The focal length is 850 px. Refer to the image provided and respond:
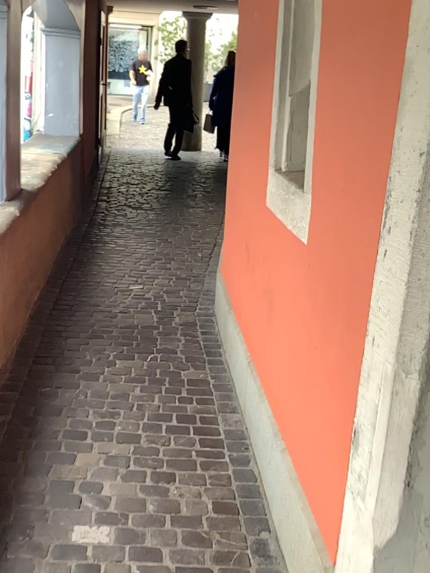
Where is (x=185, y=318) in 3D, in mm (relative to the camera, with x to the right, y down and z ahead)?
(-157, 175, 4523)

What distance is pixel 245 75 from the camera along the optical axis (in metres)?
4.03

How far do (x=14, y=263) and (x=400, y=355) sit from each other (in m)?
2.57

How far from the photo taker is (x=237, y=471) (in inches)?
112

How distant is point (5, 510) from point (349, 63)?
159cm

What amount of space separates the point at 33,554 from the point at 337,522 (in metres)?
0.85

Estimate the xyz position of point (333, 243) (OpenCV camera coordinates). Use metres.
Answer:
(0.29, -0.10, 2.13)

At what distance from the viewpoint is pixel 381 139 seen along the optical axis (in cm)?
179

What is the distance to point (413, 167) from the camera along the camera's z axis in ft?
4.86

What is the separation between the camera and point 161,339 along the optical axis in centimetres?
418

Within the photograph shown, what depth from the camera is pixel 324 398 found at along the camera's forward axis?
2166mm

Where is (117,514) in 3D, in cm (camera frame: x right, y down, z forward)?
(-29, 69, 252)

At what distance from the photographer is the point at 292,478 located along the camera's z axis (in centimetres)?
229

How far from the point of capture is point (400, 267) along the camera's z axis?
1.53m

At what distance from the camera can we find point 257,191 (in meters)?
3.56
